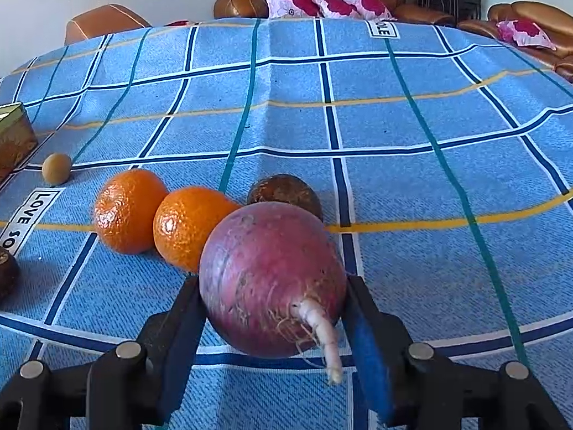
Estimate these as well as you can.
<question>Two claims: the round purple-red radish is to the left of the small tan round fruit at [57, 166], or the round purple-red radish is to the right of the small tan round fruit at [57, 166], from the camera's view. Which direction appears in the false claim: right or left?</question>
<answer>left</answer>
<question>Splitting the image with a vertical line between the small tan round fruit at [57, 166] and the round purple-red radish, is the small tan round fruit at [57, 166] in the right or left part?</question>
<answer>left</answer>
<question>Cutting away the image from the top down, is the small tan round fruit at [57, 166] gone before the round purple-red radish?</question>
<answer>yes</answer>
